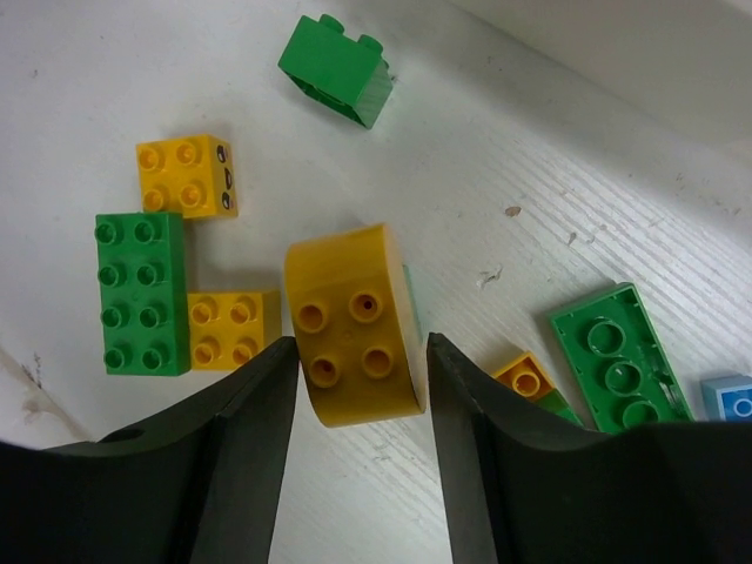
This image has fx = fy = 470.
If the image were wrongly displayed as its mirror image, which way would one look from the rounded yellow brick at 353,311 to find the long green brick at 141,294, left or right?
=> Right
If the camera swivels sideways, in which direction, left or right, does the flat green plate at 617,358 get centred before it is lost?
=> Right
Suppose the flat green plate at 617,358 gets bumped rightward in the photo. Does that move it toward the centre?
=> No
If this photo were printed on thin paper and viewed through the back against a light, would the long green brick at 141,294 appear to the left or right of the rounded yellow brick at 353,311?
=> Right
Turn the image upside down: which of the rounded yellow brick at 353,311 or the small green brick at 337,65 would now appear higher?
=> The rounded yellow brick
